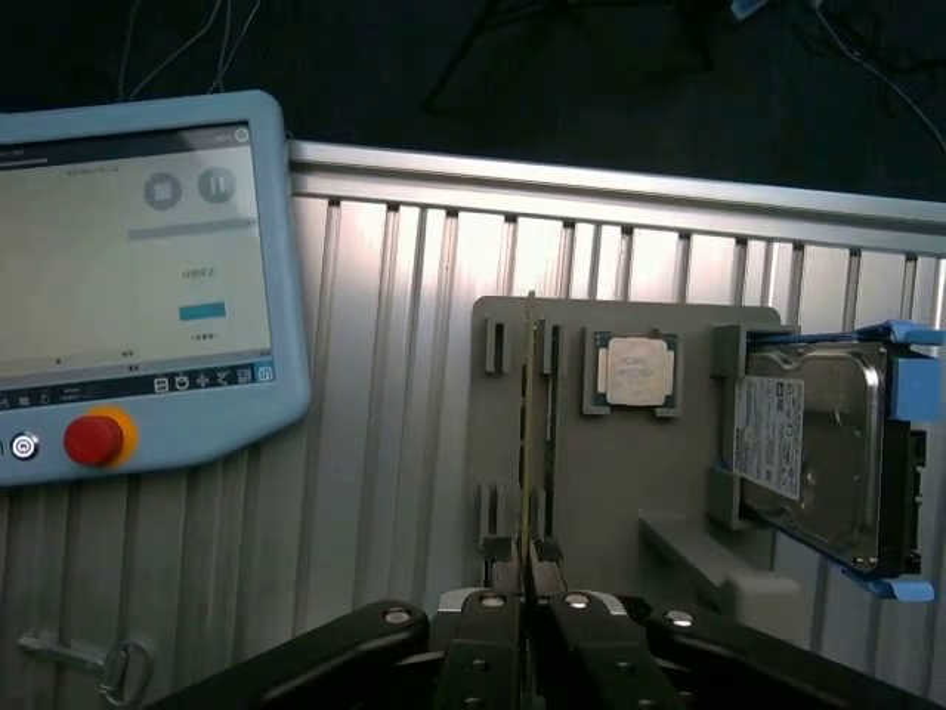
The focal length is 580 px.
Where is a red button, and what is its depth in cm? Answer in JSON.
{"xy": [93, 440], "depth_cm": 33.7}
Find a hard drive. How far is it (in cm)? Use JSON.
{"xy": [843, 488], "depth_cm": 26.3}
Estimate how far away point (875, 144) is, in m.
1.253
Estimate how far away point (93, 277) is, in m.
0.363
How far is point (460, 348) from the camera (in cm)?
39.4
